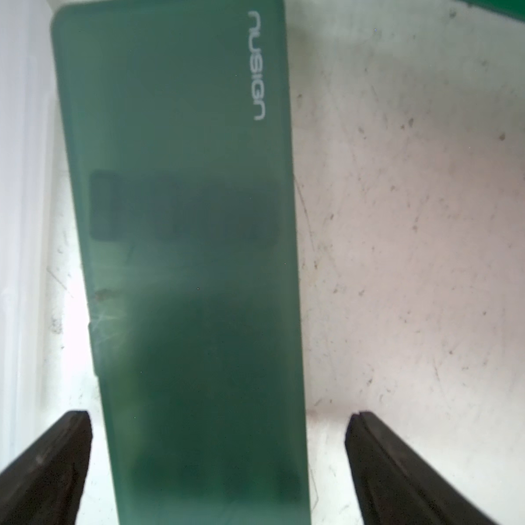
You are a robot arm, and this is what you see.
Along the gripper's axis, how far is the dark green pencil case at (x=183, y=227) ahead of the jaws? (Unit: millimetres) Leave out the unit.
30
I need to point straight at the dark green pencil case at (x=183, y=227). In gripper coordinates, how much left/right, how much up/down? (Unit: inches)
left: 0.6, then up: 2.1
